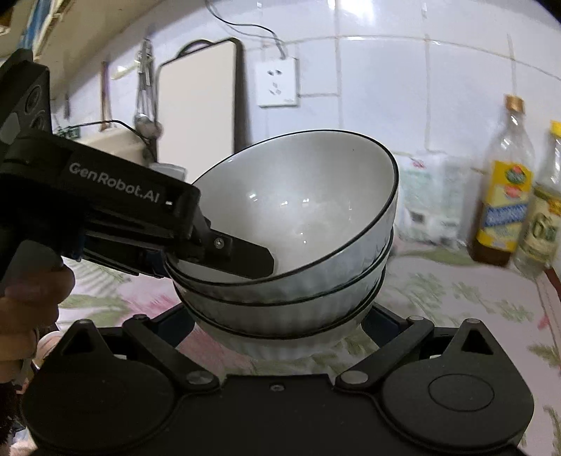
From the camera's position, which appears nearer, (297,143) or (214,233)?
(214,233)

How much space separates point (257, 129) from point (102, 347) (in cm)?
50.4

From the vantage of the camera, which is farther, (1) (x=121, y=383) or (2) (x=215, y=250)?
(2) (x=215, y=250)

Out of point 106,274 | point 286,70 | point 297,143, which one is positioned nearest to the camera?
point 297,143

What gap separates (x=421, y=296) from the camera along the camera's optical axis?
27.3 centimetres

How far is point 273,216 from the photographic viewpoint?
0.514 feet

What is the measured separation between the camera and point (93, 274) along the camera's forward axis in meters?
0.37

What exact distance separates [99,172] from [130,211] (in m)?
0.02

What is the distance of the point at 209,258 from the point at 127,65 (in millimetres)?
852

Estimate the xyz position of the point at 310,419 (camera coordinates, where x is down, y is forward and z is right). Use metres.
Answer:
(0.036, 0.044, 0.007)

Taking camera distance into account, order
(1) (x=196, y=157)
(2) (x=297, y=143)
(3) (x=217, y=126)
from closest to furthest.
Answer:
(2) (x=297, y=143) → (3) (x=217, y=126) → (1) (x=196, y=157)

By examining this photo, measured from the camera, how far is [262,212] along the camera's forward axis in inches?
6.18

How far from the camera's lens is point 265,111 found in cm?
46.5

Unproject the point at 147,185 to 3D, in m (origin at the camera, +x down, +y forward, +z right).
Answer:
(-0.020, 0.081, -0.045)

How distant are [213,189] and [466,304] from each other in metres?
0.30

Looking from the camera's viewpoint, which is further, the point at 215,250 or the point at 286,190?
the point at 286,190

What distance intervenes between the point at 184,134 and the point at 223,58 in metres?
0.20

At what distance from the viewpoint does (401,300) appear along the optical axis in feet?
0.90

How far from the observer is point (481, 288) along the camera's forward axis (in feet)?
0.88

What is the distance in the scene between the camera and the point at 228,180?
15.2 centimetres

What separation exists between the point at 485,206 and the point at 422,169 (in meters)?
0.12

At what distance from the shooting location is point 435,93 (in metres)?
0.31

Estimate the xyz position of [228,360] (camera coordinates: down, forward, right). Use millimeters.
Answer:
(107, 219, -44)
